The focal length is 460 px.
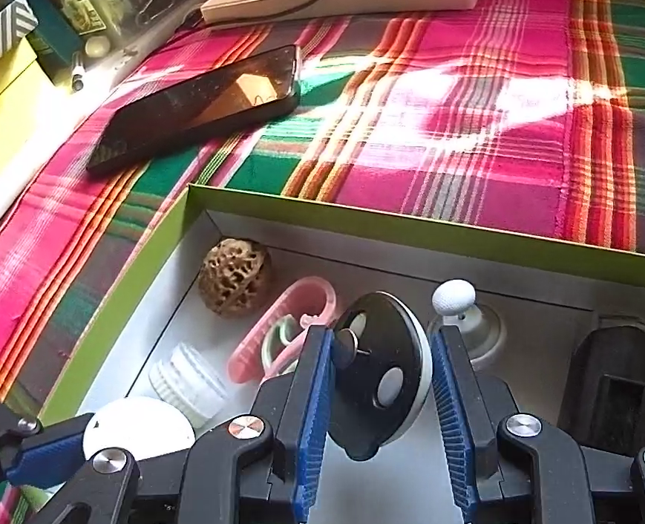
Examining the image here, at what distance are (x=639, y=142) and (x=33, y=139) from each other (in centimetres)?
51.5

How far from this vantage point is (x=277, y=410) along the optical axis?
0.091m

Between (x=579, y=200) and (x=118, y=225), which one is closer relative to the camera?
(x=579, y=200)

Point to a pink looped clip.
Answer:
(292,328)

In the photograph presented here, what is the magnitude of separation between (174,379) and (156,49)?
0.387m

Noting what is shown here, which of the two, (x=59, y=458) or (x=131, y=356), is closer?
(x=59, y=458)

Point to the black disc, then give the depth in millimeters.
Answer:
[378,372], 108 millimeters

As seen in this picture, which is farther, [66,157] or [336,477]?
[66,157]

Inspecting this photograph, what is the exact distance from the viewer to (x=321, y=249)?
180mm

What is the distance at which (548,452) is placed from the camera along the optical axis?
0.069 m

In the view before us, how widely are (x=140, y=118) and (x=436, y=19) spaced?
0.222 metres

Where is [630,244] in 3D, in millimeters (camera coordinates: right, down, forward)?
(115, -5, 144)

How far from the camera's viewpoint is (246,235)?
20.1cm

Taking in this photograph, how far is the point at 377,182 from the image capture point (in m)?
0.202

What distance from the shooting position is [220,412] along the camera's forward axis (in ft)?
0.529

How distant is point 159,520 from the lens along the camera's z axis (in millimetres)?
70

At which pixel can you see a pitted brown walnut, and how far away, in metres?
(236, 276), 0.167 metres

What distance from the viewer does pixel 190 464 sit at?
0.073m

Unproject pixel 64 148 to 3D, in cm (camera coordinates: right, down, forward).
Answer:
(-22.9, -9.2, 34.6)

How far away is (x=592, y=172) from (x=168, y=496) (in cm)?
19.1
